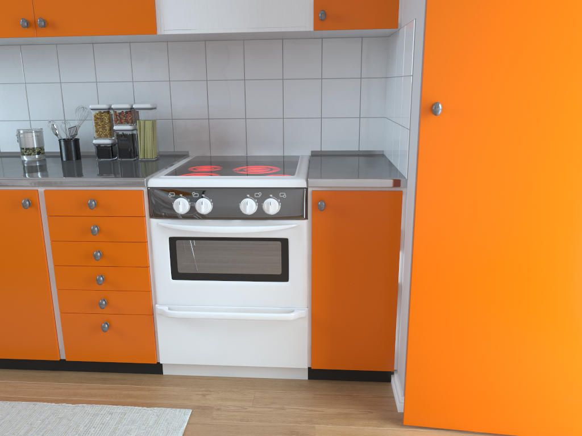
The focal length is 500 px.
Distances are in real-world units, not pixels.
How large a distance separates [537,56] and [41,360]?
7.27 feet

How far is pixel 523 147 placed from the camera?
151cm

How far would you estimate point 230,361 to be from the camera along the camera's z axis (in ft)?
6.85

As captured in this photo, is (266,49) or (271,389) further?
(266,49)

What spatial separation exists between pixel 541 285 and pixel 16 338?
6.71 feet

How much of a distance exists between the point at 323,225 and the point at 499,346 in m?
0.73

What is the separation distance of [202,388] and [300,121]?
1.31 metres

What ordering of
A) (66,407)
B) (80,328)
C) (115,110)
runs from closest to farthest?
(66,407) < (80,328) < (115,110)

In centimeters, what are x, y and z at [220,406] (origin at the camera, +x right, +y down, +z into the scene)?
(-21, 75, 195)

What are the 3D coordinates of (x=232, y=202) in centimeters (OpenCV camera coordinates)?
(-17, -4, 190)

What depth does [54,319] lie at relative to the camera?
2115 millimetres

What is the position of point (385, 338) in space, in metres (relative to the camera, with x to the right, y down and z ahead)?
(0.44, 0.50, 2.00)

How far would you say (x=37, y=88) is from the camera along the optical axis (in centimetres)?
255

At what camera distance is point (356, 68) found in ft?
7.87

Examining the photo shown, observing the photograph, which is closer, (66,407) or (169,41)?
(66,407)

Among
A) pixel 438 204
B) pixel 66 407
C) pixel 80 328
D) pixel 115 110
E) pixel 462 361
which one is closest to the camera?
pixel 438 204

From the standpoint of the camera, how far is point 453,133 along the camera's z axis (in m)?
1.53

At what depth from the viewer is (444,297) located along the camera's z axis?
5.46ft

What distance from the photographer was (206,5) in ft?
6.74

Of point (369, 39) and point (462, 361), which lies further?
point (369, 39)

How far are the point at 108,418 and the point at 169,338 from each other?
368 mm

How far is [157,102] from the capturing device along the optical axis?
252cm

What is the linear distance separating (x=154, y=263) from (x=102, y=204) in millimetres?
306
